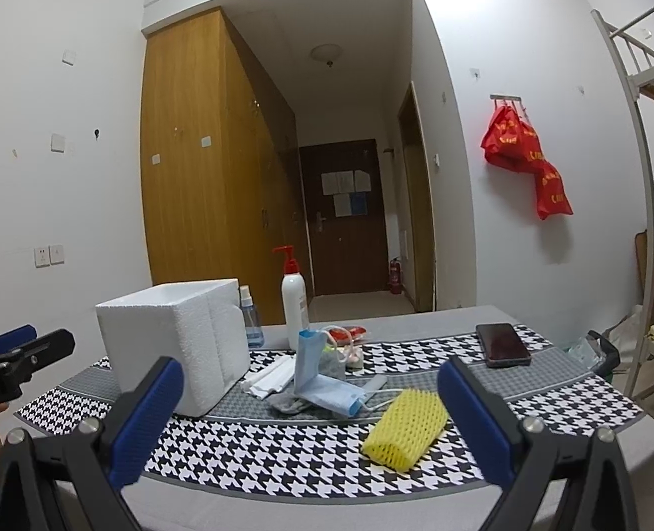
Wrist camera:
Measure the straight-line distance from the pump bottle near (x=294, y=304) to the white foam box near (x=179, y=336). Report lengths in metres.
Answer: The Euclidean distance from the pump bottle near (x=294, y=304) to the white foam box near (x=179, y=336) measures 0.256 metres.
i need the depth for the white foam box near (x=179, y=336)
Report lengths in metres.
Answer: Looking through the camera, the white foam box near (x=179, y=336) is about 0.330 metres away.
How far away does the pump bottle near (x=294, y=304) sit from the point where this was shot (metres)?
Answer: Relative to the camera, the pump bottle near (x=294, y=304) sits at a depth of 0.558 metres.
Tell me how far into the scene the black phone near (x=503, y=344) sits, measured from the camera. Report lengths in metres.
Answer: The distance from the camera to the black phone near (x=503, y=344) is 0.445 metres.
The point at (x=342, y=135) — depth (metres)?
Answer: The camera's distance to the point at (x=342, y=135) comes out to 3.895 metres.
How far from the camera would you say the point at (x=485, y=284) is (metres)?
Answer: The point at (x=485, y=284) sits 1.396 metres from the camera.
